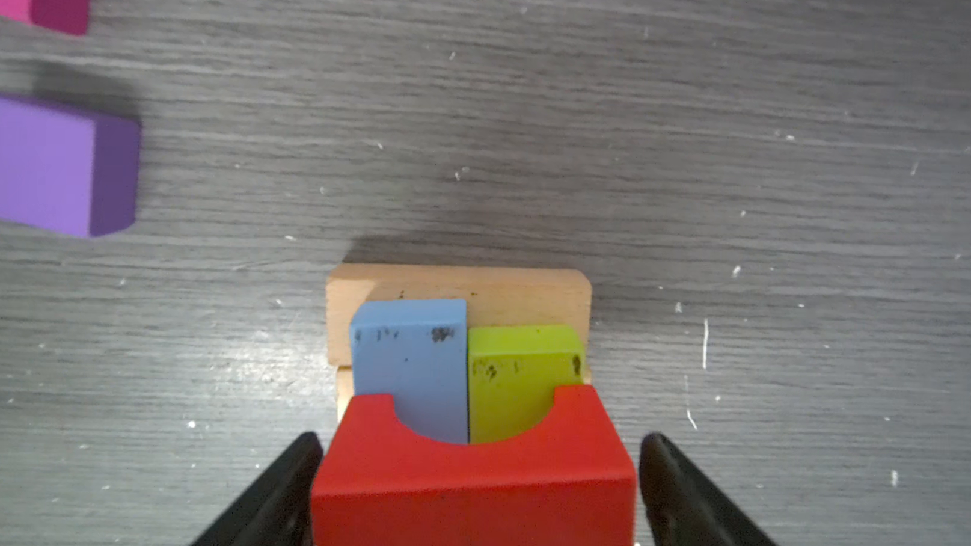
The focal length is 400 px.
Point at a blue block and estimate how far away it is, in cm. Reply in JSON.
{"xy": [409, 363], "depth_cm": 10.0}
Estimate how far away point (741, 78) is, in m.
0.12
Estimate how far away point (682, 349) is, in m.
0.14
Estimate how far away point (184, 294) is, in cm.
12.4
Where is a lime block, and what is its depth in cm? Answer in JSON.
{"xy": [517, 369], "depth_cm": 10.1}
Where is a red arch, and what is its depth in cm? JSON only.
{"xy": [474, 495], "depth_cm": 7.3}
